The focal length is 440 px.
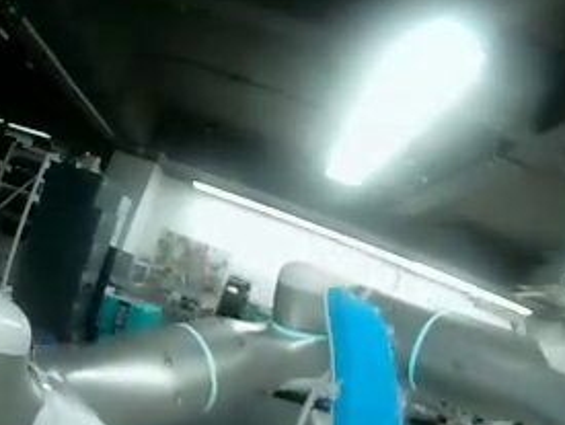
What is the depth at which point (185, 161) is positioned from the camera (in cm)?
628.5

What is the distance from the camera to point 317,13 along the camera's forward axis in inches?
113.24

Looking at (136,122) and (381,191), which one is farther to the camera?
(136,122)

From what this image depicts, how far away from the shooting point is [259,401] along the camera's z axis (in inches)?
80.27

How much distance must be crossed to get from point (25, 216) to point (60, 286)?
2.481 m

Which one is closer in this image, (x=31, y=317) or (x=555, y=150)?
(x=31, y=317)

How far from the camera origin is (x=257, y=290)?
615.0 centimetres

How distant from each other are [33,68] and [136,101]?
1565 mm

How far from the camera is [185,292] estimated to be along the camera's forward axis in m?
6.186

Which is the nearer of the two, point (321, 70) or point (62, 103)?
point (321, 70)

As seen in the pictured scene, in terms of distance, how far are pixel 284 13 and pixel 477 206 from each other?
320.6cm

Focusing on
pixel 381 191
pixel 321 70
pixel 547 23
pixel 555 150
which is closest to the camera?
pixel 547 23

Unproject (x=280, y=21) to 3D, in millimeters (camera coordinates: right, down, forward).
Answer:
(-76, -1441, 3058)

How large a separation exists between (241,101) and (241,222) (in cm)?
215.5

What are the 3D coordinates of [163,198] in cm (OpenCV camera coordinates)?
(-183.7, -26.8, 653.4)

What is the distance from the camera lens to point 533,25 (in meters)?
2.084

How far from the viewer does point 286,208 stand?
6.045 meters

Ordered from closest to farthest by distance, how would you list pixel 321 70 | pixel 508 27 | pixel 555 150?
pixel 508 27, pixel 555 150, pixel 321 70

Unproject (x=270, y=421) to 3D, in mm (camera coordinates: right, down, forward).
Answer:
(-80, 898, 1737)

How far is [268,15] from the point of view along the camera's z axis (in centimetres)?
302.5

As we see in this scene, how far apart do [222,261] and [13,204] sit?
327.2 cm

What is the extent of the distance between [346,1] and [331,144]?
2.302 metres

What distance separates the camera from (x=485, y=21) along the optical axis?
7.425 ft
